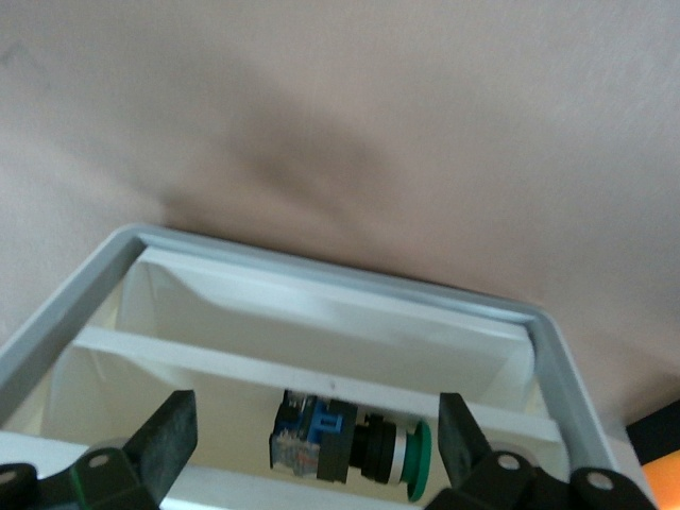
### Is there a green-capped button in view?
yes

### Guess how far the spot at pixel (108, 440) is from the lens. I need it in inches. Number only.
8.4

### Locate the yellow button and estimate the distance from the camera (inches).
not found

